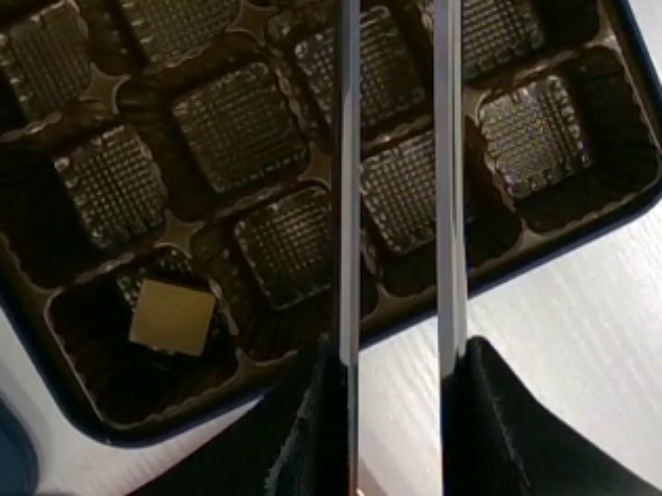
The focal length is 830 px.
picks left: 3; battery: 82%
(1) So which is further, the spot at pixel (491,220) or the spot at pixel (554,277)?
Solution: spot at pixel (554,277)
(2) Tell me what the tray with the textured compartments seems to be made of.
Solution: It seems to be made of thin, shiny, dark brown plastic.
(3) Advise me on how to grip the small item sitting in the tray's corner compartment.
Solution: Pinch gently by opposite sides.
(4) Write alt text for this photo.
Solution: Two long gripper fingers reach over a dark compartmented tray that is empty in view except for a small yellowish-brown block in one corner.
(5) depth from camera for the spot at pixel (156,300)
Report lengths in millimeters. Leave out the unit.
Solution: 260
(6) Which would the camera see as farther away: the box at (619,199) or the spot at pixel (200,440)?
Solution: spot at pixel (200,440)
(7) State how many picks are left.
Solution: 3 picks
